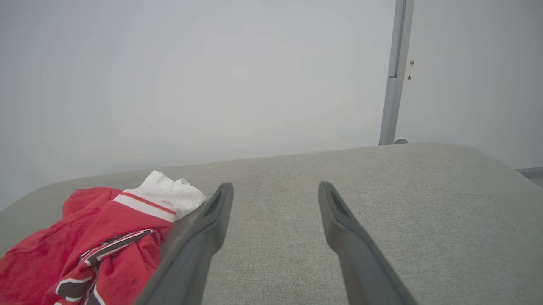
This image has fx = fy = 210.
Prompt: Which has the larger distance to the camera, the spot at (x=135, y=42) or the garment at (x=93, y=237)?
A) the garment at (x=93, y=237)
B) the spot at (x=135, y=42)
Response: B)

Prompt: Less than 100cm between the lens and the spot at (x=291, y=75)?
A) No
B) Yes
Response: B)

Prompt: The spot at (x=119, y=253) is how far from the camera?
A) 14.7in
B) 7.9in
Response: B)

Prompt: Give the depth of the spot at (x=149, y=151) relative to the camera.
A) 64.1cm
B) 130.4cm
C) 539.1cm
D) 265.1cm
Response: A)

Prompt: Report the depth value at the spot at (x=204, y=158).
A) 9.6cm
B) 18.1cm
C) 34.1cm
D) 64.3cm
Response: D)

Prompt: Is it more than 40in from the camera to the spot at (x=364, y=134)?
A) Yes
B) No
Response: B)

